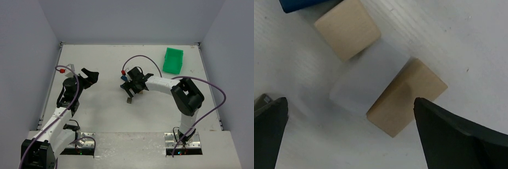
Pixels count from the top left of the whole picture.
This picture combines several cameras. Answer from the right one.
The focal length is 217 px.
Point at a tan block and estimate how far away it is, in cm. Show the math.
Position in the image: (408, 96)
Opposite edges: (376, 125), (431, 71)
Apparent size = sqrt((431 - 376)^2 + (125 - 71)^2) = 77 px
Real size: about 5.3 cm
Depth = focal length * real size / apparent size = 217 * 5.3 / 77 = 14.9 cm
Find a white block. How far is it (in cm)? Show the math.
Position in the image: (367, 77)
Opposite edges: (340, 107), (390, 45)
Apparent size = sqrt((390 - 340)^2 + (107 - 45)^2) = 80 px
Real size: about 5.6 cm
Depth = focal length * real size / apparent size = 217 * 5.6 / 80 = 15.2 cm
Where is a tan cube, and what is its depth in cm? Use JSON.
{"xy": [347, 27], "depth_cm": 12.6}
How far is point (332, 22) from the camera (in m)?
0.125
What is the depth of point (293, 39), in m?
0.142
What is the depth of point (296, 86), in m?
0.156
